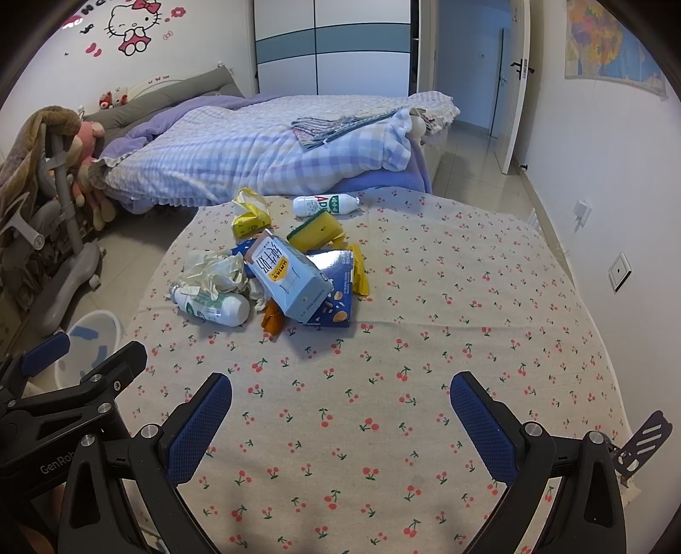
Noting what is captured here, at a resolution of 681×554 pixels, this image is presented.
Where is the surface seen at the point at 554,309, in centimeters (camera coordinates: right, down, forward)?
(32.5, 1.4, 30.6)

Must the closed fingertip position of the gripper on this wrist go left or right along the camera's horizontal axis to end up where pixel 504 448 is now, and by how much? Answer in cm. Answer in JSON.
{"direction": "right", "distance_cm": 4.9}

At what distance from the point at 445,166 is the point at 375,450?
1886 mm

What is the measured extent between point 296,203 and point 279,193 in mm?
116

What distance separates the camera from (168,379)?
24.7 cm

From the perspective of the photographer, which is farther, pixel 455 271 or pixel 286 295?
pixel 455 271

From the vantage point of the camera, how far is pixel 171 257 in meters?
0.41

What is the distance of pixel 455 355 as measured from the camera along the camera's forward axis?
0.888 ft

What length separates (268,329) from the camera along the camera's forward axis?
0.28 m

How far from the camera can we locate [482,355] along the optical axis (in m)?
0.27

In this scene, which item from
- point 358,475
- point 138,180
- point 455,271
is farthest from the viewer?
point 138,180

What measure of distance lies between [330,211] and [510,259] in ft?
1.06

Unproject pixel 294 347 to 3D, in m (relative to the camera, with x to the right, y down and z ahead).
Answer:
(-0.052, 0.051, 0.278)

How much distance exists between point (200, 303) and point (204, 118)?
1.35 m

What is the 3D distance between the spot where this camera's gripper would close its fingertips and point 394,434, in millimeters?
130

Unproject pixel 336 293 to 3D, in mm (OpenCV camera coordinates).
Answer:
(-7, -7, 286)

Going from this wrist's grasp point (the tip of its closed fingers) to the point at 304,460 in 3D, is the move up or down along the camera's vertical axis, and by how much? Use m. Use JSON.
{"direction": "down", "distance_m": 0.104}

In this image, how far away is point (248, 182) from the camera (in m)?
0.55

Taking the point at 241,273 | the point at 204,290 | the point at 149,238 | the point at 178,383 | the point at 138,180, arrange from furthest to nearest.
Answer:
the point at 149,238, the point at 138,180, the point at 241,273, the point at 204,290, the point at 178,383

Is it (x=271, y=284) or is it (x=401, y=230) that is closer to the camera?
(x=271, y=284)

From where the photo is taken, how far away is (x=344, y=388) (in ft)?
0.81

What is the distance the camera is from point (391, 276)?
35.0 centimetres

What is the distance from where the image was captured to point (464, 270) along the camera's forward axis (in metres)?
0.36

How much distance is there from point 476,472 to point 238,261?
0.35 meters

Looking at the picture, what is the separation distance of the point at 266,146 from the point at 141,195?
29.33 inches

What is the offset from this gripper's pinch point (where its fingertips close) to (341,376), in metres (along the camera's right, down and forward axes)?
(-0.002, 0.040, 0.126)

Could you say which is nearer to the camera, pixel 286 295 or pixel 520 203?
pixel 286 295
